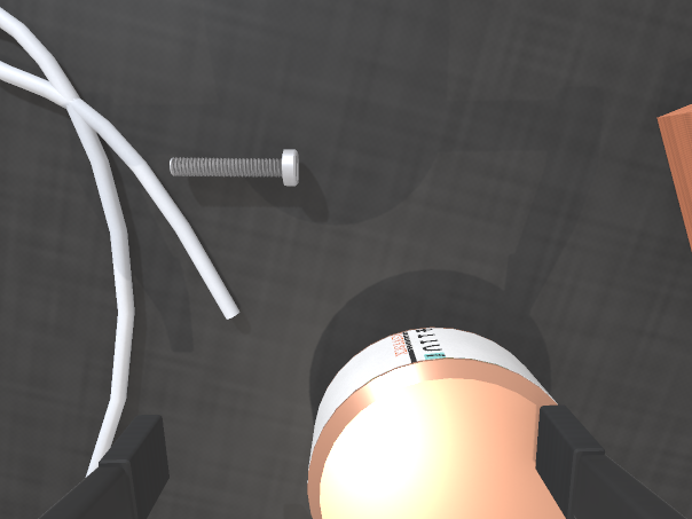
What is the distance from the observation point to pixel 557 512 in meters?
0.137

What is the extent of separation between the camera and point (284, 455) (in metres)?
0.174

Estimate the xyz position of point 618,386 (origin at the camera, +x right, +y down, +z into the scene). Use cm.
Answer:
(9.9, 4.6, 16.7)

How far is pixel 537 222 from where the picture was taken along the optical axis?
0.510ft

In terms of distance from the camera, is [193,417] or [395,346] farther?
[193,417]

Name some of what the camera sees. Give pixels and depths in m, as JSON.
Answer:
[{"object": "bolt", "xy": [241, 167], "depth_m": 0.145}, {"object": "can", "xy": [431, 442], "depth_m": 0.133}]

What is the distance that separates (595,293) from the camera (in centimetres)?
16.0

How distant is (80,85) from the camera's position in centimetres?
14.9

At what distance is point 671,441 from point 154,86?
222mm

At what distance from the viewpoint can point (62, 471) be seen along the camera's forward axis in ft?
0.580

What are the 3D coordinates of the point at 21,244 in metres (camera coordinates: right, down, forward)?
(-0.111, -0.005, 0.159)

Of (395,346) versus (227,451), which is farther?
(227,451)

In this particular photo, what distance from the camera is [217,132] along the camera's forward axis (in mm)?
151

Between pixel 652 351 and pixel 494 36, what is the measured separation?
0.122m

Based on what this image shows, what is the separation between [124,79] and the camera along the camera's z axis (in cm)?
14.8

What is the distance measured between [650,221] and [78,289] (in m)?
0.198

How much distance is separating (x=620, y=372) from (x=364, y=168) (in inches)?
4.64

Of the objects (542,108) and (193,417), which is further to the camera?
(193,417)
